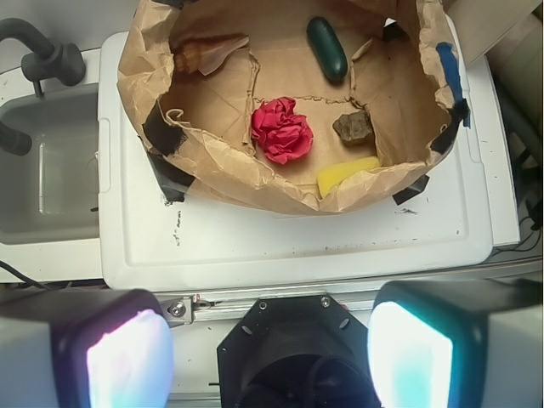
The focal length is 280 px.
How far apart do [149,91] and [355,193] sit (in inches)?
5.93

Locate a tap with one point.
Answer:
(56, 66)

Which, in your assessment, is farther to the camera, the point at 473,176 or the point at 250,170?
the point at 473,176

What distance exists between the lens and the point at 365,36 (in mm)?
298

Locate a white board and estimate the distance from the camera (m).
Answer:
(297,246), 0.285 m

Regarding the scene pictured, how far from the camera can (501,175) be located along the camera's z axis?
0.286 meters

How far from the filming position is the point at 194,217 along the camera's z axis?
293mm

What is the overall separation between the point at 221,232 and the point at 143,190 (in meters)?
0.096

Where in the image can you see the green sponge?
[344, 173]

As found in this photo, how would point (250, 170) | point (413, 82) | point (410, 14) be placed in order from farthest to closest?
1. point (413, 82)
2. point (410, 14)
3. point (250, 170)

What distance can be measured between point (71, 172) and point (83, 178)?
19mm

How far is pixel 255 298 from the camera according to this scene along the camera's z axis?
11.08 inches

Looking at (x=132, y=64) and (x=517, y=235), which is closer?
(x=132, y=64)

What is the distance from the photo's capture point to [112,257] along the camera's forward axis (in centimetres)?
29.1

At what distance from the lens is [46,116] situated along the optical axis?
0.332 m

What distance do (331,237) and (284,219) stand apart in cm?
5.2

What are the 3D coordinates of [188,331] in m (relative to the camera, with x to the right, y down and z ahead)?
(-0.071, 0.126, 0.281)

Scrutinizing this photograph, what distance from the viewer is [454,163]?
28.8cm

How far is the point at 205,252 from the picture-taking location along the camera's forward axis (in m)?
0.289

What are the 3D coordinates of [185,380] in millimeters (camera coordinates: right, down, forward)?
(-74, 175, 276)
